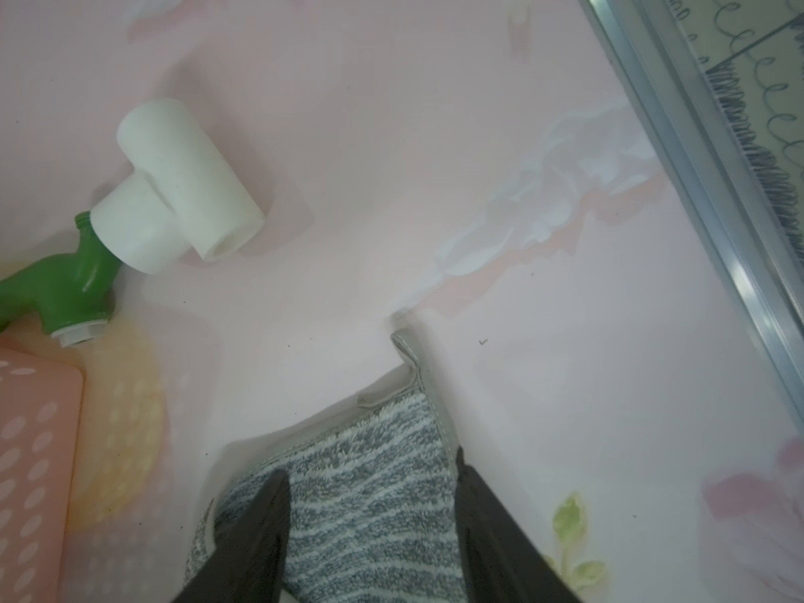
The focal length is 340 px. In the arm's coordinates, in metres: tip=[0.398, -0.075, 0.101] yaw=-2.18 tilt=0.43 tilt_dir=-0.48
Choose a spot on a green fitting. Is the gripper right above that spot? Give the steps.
Green fitting: pixel (61, 287)
Going straight down, the gripper lands at: (381, 391)
Offset right in the image ≈ -0.159 m
Offset up in the image ≈ 0.051 m
Image right, in the arm's axes = (cos(yaw), sin(yaw)) = (cos(-2.18), sin(-2.18)) = (-0.572, -0.820)
Image up, in the arm's axes = (-sin(yaw), cos(yaw)) = (0.820, -0.572)
Move = offset right * image right + offset up * image up = -0.159 * (-0.572, -0.820) + 0.051 * (0.820, -0.572) = (0.133, 0.101) m
Target = tip + move = (0.398, -0.075) + (0.133, 0.101) = (0.531, 0.026) m
Length of the move = sqrt(0.133^2 + 0.101^2) = 0.167 m
Lined up (within 0.02 m)? 0.167 >= 0.02, so no
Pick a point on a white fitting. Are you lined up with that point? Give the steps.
White fitting: pixel (181, 204)
Going straight down, the gripper lands at: (381, 391)
Offset right in the image ≈ -0.085 m
Offset up in the image ≈ 0.086 m
Image right, in the arm's axes = (cos(yaw), sin(yaw)) = (cos(-2.18), sin(-2.18)) = (-0.572, -0.820)
Image up, in the arm's axes = (-sin(yaw), cos(yaw)) = (0.820, -0.572)
Move = offset right * image right + offset up * image up = -0.085 * (-0.572, -0.820) + 0.086 * (0.820, -0.572) = (0.119, 0.021) m
Target = tip + move = (0.398, -0.075) + (0.119, 0.021) = (0.517, -0.054) m
Length of the move = sqrt(0.119^2 + 0.021^2) = 0.121 m
Lined up (within 0.02 m)? 0.121 >= 0.02, so no
